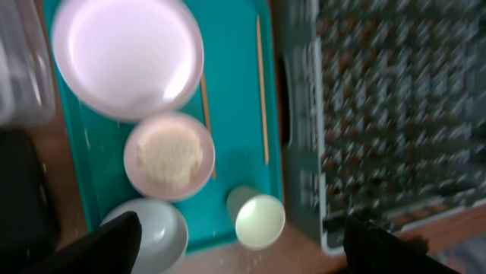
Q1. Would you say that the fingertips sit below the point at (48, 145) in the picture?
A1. Yes.

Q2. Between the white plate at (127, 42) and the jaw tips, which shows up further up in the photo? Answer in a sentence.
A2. The white plate at (127, 42) is further up in the photo.

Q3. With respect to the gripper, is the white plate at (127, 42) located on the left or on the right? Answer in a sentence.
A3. The lateral correction needed for the white plate at (127, 42) is to the left.

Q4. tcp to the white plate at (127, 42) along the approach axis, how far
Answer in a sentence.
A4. For the fingertips to be even with the white plate at (127, 42), the arm must advance 290 mm.

